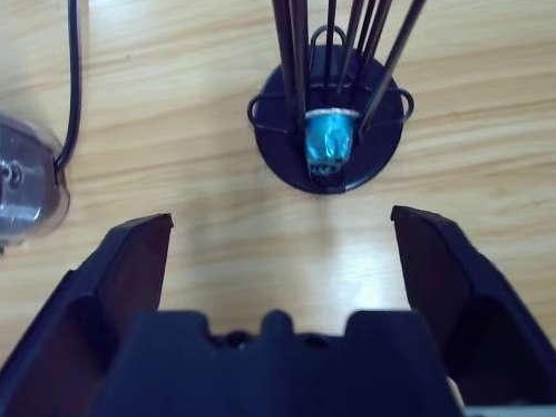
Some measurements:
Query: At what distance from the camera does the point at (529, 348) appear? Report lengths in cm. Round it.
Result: Close to 6 cm.
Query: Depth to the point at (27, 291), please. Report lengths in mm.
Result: Somewhere near 270 mm.
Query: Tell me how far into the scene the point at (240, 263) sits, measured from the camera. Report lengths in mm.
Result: 257 mm.
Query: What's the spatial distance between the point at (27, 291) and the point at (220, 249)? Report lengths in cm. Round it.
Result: 17 cm
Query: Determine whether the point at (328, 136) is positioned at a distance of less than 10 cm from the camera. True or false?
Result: false
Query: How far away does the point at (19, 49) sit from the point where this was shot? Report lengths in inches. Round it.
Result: About 11 in.
